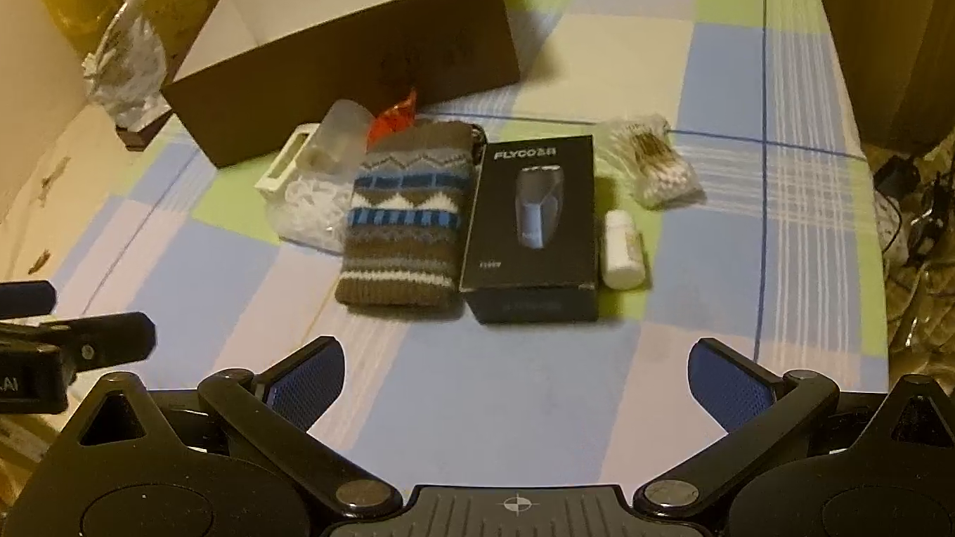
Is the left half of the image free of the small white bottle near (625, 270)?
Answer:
yes
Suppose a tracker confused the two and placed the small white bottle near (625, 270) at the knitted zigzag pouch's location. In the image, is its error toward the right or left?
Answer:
left
